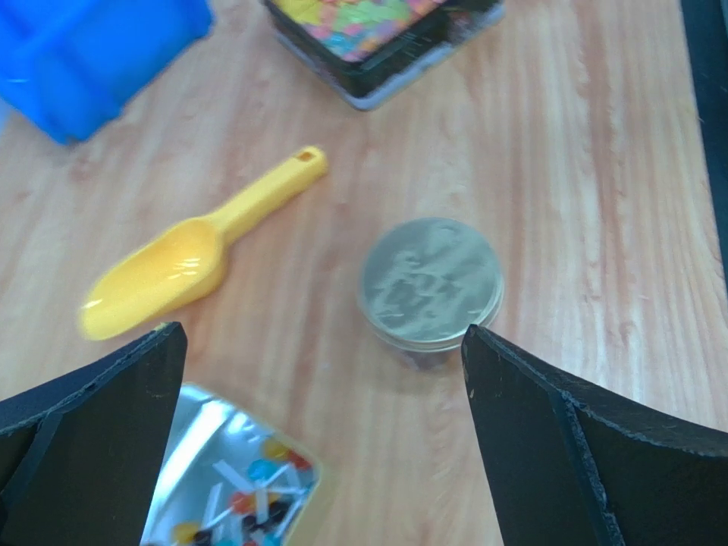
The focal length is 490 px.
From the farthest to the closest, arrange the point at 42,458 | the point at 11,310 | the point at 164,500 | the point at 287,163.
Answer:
the point at 11,310 > the point at 287,163 > the point at 164,500 > the point at 42,458

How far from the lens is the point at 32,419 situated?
0.240 feet

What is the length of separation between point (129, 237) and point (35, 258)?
0.104 m

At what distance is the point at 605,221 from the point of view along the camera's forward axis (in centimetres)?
35.9

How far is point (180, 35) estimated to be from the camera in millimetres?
529

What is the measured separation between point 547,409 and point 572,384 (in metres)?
0.011

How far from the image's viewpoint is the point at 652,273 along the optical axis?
33.8cm

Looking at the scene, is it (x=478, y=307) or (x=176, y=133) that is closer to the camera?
(x=478, y=307)

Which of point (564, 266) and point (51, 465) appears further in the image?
point (564, 266)

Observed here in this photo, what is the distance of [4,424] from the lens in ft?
0.232

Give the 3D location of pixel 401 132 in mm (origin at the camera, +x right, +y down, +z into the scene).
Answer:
(32, -122, 431)

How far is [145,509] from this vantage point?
11.4 centimetres

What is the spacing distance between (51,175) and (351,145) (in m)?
0.328

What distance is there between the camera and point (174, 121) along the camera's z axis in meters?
0.497

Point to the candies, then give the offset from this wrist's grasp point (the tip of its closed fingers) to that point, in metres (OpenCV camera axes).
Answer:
[246, 509], offset (-0.063, 0.132, 0.161)

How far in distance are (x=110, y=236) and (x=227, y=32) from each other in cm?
26.8

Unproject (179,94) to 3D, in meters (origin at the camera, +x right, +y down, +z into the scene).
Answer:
(-0.198, -0.191, 0.513)

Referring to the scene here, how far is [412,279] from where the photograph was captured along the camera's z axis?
0.965 feet
